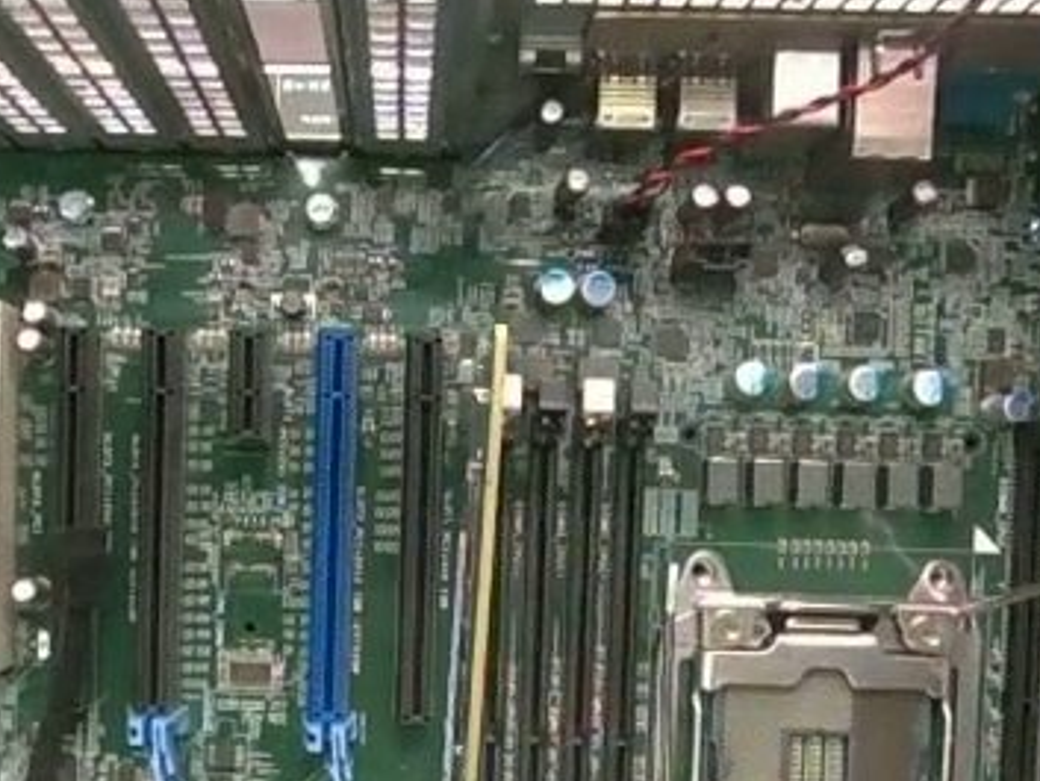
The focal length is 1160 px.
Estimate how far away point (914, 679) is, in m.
0.271
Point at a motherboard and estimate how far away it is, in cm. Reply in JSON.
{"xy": [826, 399], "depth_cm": 27.4}
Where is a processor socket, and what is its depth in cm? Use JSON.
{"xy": [820, 717], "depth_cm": 27.4}
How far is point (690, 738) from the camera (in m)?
0.276
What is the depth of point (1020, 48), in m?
0.248
